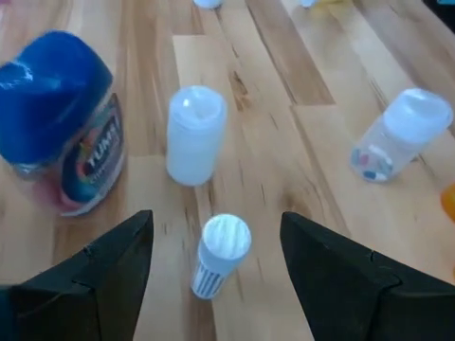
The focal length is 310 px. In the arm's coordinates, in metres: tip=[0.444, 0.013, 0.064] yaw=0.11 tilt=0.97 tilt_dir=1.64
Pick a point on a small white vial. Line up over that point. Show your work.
Small white vial: pixel (216, 255)
Going straight down, the gripper lands at: (222, 232)
Gap right in the image ≈ -0.002 m
Gap up in the image ≈ -0.009 m
Image right, in the arm's axes = (cos(yaw), sin(yaw)) = (cos(0.11), sin(0.11)) = (0.994, 0.110)
Image up, in the arm's axes = (-sin(yaw), cos(yaw)) = (-0.110, 0.994)
Move = gap right * image right + gap up * image up = -0.002 * (0.994, 0.110) + (-0.009) * (-0.110, 0.994) = (-0.001, -0.009) m
Goal = tip + move = (0.444, 0.013) + (-0.001, -0.009) = (0.443, 0.004) m
Distance to move = sqrt((-0.001)^2 + (-0.009)^2) = 0.009 m
Lined up before the move (within 0.02 m)? 0.009 < 0.02, so yes
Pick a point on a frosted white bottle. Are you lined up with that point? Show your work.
Frosted white bottle: pixel (193, 134)
Going straight down, the gripper lands at: (222, 232)
Gap right in the image ≈ -0.009 m
Gap up in the image ≈ 0.065 m
Image right, in the arm's axes = (cos(yaw), sin(yaw)) = (cos(0.11), sin(0.11)) = (0.994, 0.110)
Image up, in the arm's axes = (-sin(yaw), cos(yaw)) = (-0.110, 0.994)
Move = gap right * image right + gap up * image up = -0.009 * (0.994, 0.110) + 0.065 * (-0.110, 0.994) = (-0.016, 0.064) m
Goal = tip + move = (0.444, 0.013) + (-0.016, 0.064) = (0.428, 0.077) m
Distance to move = sqrt((-0.016)^2 + 0.064^2) = 0.066 m
Lined up (within 0.02 m)? 0.066 >= 0.02, so no
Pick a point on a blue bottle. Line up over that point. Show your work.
Blue bottle: pixel (60, 120)
Going straight down, the gripper lands at: (222, 232)
Gap right in the image ≈ -0.067 m
Gap up in the image ≈ 0.045 m
Image right, in the arm's axes = (cos(yaw), sin(yaw)) = (cos(0.11), sin(0.11)) = (0.994, 0.110)
Image up, in the arm's axes = (-sin(yaw), cos(yaw)) = (-0.110, 0.994)
Move = gap right * image right + gap up * image up = -0.067 * (0.994, 0.110) + 0.045 * (-0.110, 0.994) = (-0.072, 0.037) m
Goal = tip + move = (0.444, 0.013) + (-0.072, 0.037) = (0.372, 0.050) m
Distance to move = sqrt((-0.072)^2 + 0.037^2) = 0.081 m
Lined up before the move (within 0.02 m)? 0.081 >= 0.02, so no
